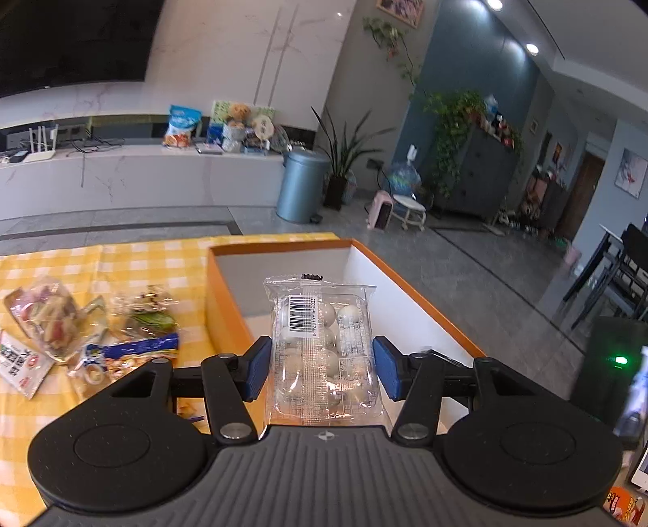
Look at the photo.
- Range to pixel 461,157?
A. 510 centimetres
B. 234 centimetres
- B
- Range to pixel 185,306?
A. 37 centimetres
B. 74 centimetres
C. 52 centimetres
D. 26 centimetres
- A
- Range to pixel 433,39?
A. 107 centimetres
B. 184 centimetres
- B
